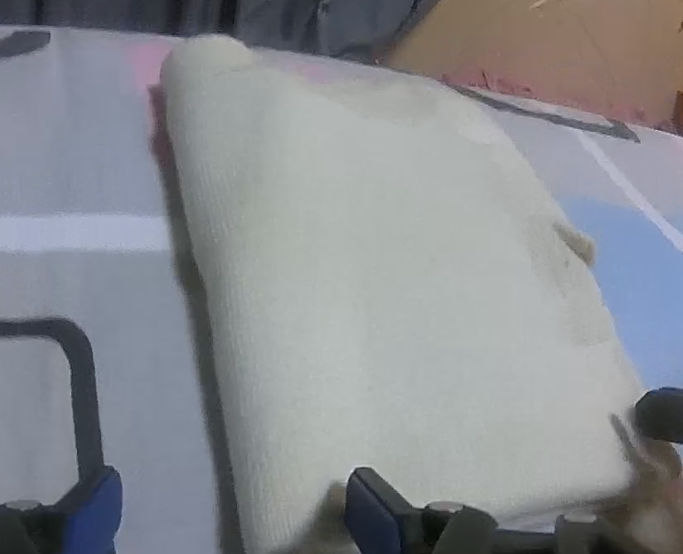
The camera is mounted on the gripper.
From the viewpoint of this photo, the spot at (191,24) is one thousand one hundred seventy-three millimetres away.
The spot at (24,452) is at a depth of one hundred fifty-four millimetres.
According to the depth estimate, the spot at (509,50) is one thousand four hundred eighty millimetres from the camera.
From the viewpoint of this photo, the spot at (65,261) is two hundred thirteen millimetres away.
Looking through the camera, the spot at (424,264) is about two hundred twenty-three millimetres away.
